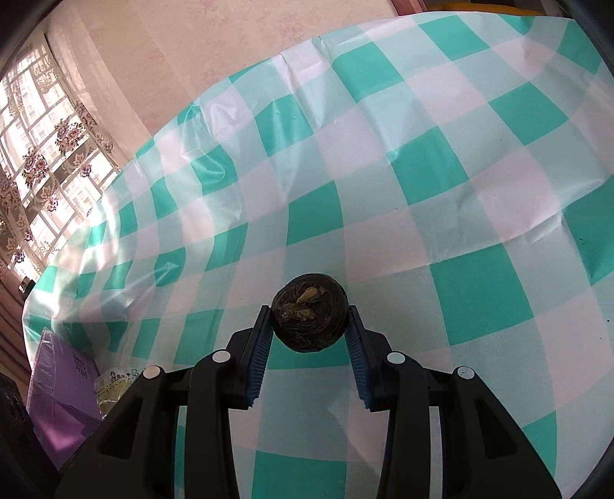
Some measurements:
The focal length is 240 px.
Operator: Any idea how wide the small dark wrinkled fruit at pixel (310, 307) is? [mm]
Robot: 35 millimeters
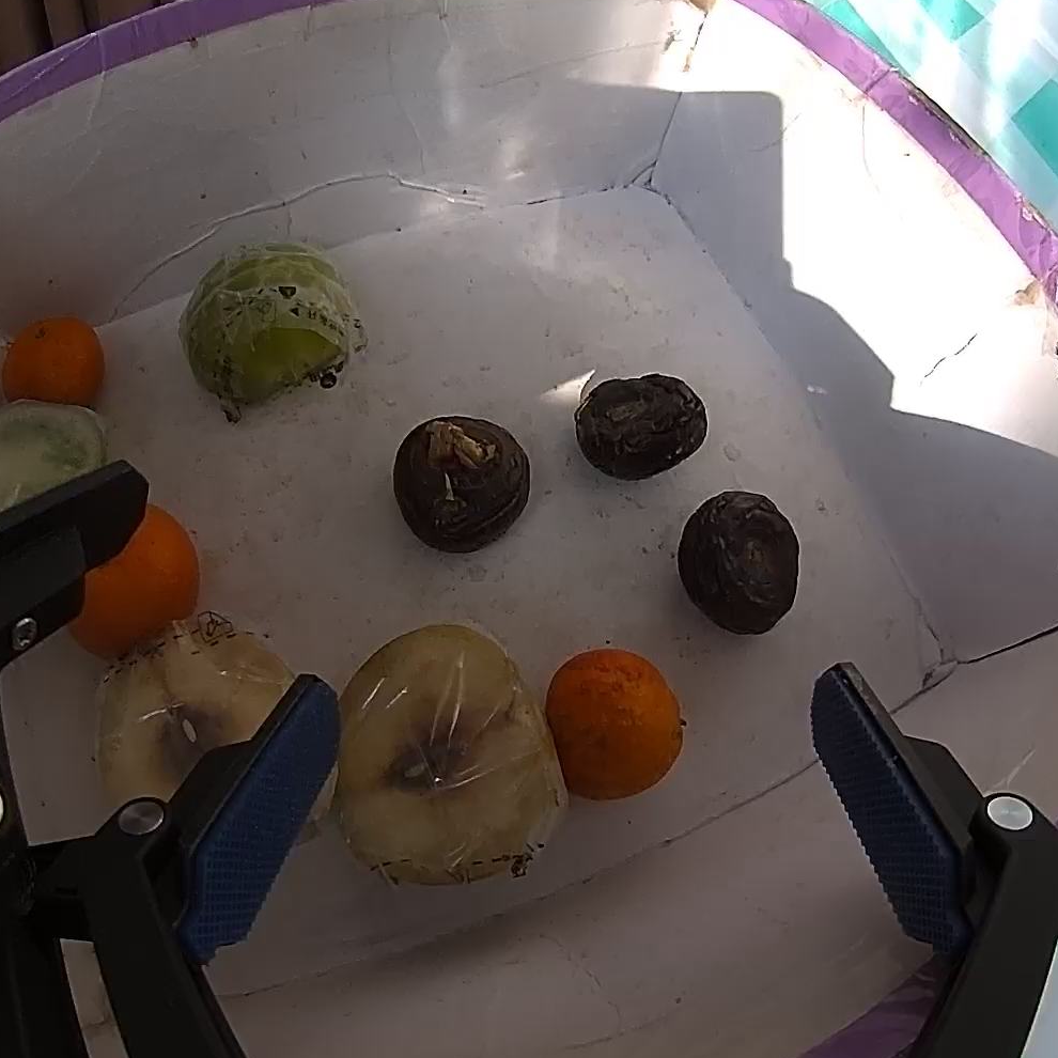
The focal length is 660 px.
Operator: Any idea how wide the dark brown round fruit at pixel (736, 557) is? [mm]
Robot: 39 millimeters
